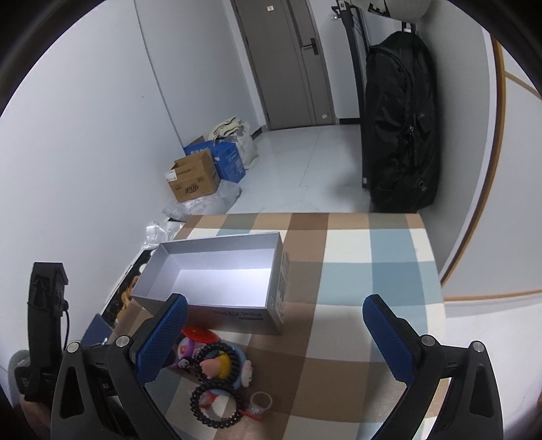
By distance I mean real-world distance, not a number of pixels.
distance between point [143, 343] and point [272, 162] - 163.6 cm
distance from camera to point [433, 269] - 20.4 cm
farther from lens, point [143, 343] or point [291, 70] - Point [291, 70]
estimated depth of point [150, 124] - 93.5 cm
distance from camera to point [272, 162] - 157.9 cm
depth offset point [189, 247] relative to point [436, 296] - 9.2 cm
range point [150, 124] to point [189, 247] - 112.8 cm
